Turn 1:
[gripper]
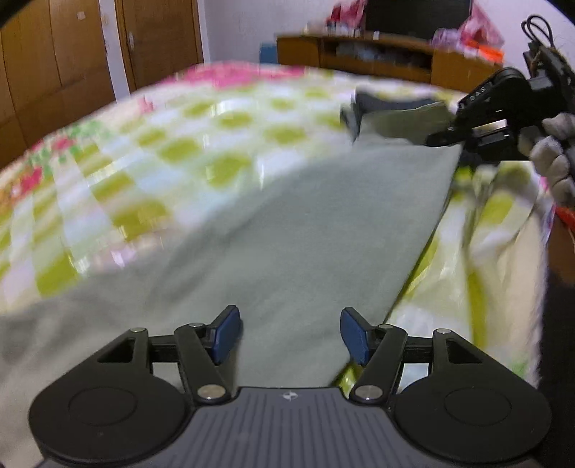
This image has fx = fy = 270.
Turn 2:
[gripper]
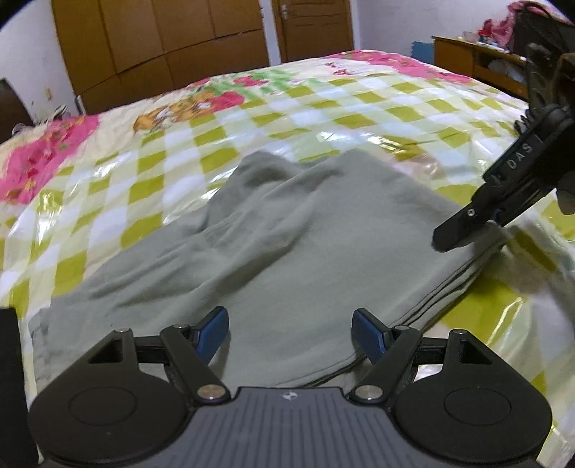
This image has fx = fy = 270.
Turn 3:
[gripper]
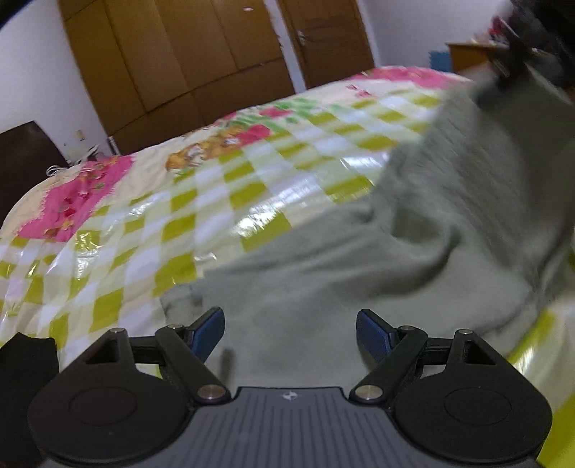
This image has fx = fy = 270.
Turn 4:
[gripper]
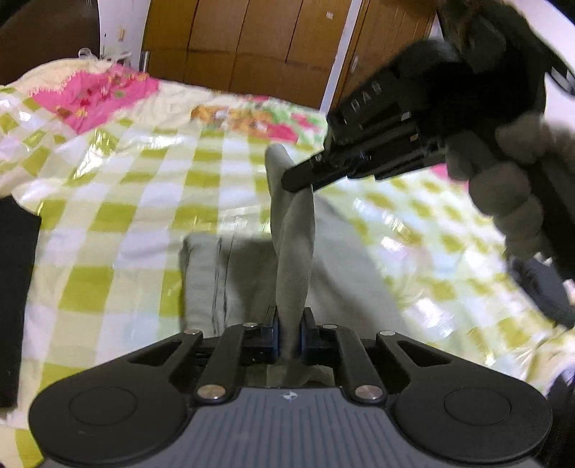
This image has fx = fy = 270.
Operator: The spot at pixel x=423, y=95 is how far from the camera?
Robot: ~0.094 m
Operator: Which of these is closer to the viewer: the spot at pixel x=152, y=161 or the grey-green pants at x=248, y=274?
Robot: the grey-green pants at x=248, y=274
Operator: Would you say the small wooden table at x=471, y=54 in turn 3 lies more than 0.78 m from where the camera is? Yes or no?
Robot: yes
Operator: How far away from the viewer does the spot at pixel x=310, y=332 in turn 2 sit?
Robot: ~0.153 m
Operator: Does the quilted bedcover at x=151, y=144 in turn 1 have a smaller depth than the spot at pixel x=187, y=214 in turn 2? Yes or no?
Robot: no
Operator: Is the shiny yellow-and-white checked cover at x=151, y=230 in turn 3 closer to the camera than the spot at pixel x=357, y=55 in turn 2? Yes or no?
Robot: yes
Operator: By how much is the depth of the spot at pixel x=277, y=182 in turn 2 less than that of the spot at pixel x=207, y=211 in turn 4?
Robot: 0.078 m
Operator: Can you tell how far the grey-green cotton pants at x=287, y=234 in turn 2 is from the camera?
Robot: ~0.207 m
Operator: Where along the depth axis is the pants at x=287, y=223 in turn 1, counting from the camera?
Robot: ~0.208 m
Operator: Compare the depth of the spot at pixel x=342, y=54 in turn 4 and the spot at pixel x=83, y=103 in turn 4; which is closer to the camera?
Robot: the spot at pixel x=83, y=103 in turn 4
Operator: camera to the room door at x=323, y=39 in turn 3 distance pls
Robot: ~2.221 m
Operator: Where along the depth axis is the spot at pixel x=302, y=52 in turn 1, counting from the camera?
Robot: ~1.249 m
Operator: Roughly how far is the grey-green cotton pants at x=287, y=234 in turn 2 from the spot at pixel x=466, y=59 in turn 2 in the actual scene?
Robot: ~1.706 m
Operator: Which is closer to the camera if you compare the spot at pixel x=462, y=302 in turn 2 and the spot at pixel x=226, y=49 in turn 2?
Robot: the spot at pixel x=462, y=302 in turn 2
